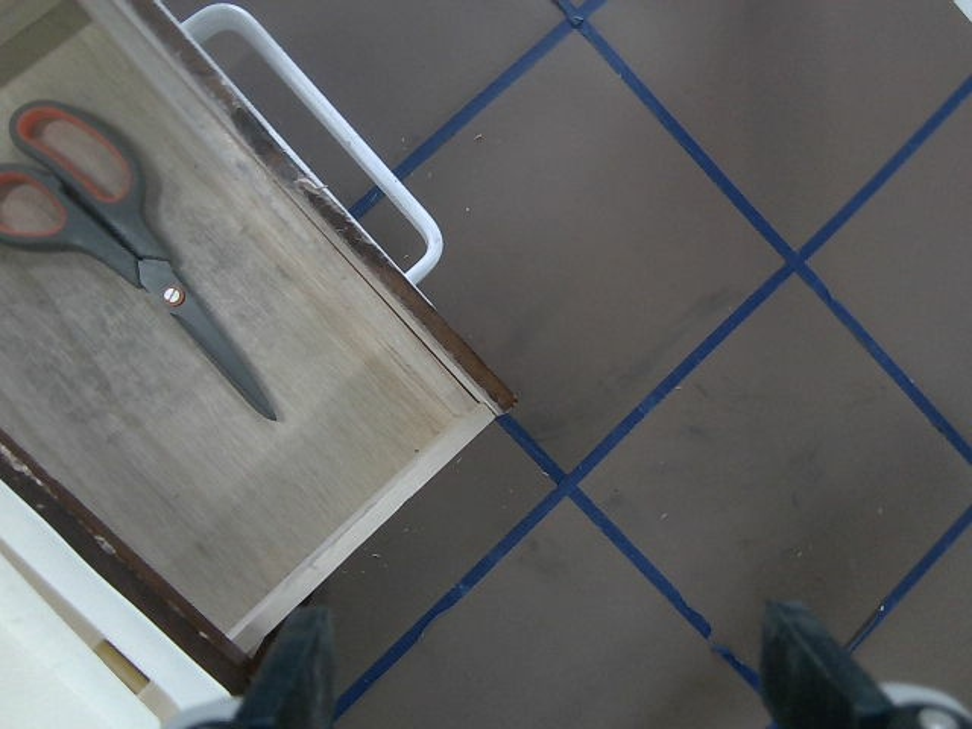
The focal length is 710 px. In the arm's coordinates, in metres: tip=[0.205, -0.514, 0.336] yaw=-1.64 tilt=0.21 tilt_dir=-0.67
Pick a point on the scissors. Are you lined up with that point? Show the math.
Scissors: at (82, 208)
Going straight down, the gripper lands at: (455, 481)
Error right in the image ≈ -0.192 m
Error up in the image ≈ 0.154 m
Image right, in the arm's axes = (cos(yaw), sin(yaw)) = (cos(-1.64), sin(-1.64)) = (-0.069, -0.998)
Image up, in the arm's axes = (-sin(yaw), cos(yaw)) = (0.998, -0.069)
Move = error right · image right + error up · image up = -0.192 · (-0.069, -0.998) + 0.154 · (0.998, -0.069) = (0.167, 0.181) m
Goal = tip + move = (0.205, -0.514) + (0.167, 0.181) = (0.372, -0.333) m
Length of the move = √(0.167² + 0.181²) = 0.246 m
Lined up (within 0.02 m)? 0.246 ≥ 0.02, so no
